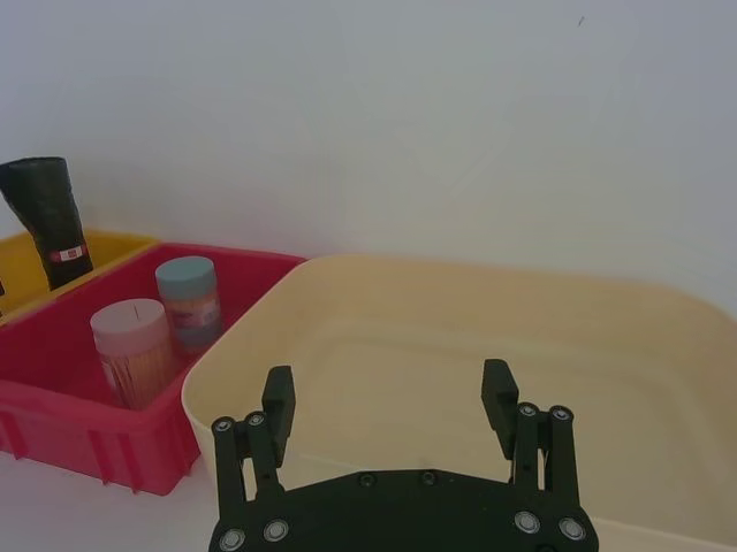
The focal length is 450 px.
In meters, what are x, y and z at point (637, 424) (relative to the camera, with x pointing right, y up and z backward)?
(0.190, -0.107, -0.320)

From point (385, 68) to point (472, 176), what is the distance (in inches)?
4.57

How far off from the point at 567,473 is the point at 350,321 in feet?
1.10

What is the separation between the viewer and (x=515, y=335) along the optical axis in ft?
1.35

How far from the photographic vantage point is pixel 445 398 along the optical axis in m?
0.36

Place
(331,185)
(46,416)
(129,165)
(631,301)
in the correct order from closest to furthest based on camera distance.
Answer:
(46,416)
(631,301)
(331,185)
(129,165)

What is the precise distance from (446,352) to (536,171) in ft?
0.57

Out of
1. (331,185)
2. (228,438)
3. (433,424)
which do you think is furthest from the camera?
(331,185)

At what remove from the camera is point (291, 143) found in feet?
1.41

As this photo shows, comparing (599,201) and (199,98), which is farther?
(199,98)

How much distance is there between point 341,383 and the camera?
380mm

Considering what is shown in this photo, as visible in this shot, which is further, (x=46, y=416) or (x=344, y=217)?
(x=344, y=217)

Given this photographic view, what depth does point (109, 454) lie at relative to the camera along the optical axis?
0.876ft

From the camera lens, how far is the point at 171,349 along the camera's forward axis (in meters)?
0.35

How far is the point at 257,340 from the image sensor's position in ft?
1.13

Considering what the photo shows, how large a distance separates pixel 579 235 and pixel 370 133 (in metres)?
0.20

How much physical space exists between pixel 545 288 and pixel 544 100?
0.511ft

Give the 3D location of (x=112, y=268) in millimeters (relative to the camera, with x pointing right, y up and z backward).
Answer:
(-250, 7, -435)

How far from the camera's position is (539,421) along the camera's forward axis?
0.15 metres

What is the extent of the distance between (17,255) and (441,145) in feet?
1.64

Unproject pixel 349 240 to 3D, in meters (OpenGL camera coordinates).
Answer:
(-0.021, 0.035, -0.456)

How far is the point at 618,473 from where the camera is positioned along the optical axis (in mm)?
287

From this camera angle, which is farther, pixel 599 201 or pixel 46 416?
pixel 599 201
